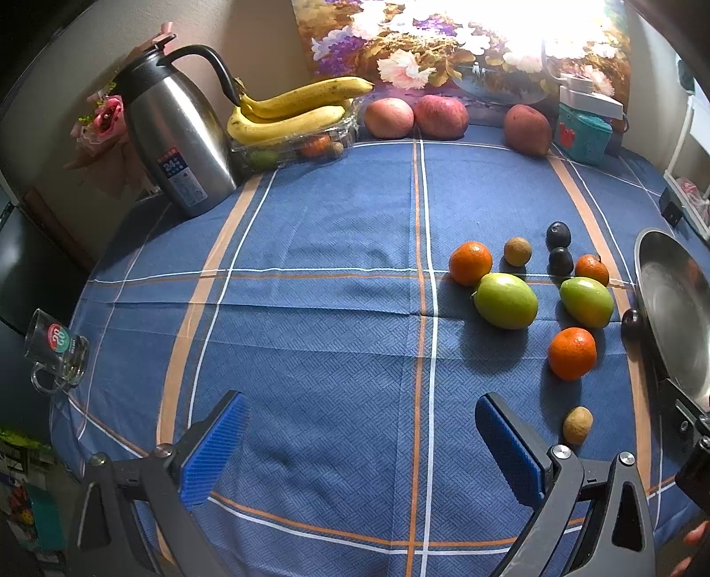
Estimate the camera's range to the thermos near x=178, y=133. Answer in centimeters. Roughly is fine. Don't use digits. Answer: twenty-three centimetres
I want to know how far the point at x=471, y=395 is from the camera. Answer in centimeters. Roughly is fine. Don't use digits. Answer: seventeen centimetres
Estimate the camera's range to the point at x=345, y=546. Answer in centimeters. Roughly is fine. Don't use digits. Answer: fourteen centimetres
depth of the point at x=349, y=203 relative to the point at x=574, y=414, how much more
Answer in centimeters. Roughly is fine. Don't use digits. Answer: fourteen centimetres
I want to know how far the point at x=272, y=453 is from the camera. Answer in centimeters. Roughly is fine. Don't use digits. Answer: seventeen centimetres
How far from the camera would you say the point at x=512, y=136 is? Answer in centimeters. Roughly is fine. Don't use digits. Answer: twenty-eight centimetres
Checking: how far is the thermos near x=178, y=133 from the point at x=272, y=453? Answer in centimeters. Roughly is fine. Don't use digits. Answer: thirty-eight centimetres
